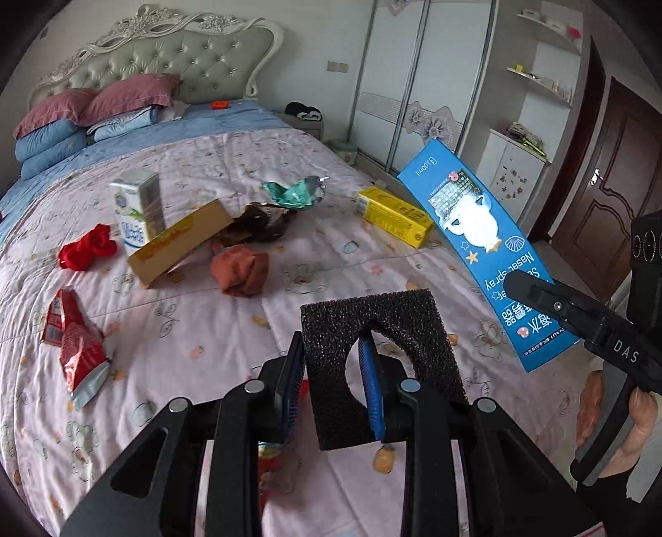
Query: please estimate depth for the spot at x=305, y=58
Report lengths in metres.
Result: 1.473 metres
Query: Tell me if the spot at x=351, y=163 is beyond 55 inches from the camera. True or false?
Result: true
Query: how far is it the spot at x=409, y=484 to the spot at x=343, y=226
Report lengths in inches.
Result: 13.6 inches
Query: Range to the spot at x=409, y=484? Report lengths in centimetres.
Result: 4.4 centimetres
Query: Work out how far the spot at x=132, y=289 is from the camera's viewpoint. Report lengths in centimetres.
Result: 22.2 centimetres
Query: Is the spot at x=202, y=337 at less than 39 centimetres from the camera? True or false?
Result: true
